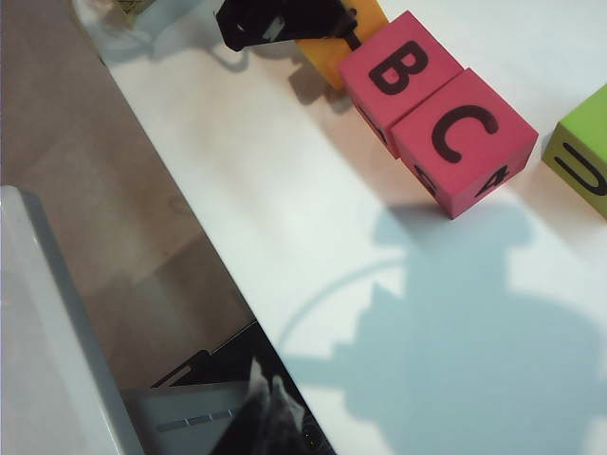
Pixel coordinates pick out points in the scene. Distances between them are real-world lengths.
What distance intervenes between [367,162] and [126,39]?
0.251 meters

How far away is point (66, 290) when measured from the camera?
36.1cm

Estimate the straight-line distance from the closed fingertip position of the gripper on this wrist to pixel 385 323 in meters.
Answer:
0.175

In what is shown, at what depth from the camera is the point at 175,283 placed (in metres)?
1.215

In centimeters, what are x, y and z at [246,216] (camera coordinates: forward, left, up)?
(30.5, 4.4, 0.7)

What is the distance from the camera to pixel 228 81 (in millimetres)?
335

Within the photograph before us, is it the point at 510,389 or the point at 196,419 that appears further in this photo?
the point at 196,419

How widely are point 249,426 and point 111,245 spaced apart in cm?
136.2

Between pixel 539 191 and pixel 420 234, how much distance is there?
0.070 metres

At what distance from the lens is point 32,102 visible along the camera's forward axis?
154.9cm

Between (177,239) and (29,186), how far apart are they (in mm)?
640

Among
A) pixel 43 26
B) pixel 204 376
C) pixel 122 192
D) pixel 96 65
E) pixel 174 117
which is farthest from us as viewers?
pixel 43 26

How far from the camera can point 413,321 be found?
0.836ft

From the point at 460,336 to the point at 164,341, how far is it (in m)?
1.093

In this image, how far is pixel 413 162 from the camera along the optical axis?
0.799ft

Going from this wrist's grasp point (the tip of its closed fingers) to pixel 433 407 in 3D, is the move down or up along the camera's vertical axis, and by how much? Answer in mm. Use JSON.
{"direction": "down", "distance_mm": 64}

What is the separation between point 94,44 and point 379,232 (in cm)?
31.6

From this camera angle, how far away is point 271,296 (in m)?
0.286

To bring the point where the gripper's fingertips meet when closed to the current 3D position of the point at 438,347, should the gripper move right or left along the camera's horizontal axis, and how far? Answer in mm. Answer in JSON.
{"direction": "right", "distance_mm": 83}

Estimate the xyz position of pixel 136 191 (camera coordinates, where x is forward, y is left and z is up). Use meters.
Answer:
(1.322, 0.528, 0.107)

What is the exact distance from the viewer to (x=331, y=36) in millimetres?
244

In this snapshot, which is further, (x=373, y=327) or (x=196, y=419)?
(x=196, y=419)

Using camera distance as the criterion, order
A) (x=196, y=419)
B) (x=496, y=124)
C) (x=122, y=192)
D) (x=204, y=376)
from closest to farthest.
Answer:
(x=496, y=124), (x=196, y=419), (x=204, y=376), (x=122, y=192)

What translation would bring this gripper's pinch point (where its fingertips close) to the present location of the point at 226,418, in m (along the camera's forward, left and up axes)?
(0.582, 0.120, -0.264)

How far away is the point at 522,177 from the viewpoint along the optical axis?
0.252 m

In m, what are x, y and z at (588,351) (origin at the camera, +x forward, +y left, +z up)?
(0.225, -0.145, -0.065)
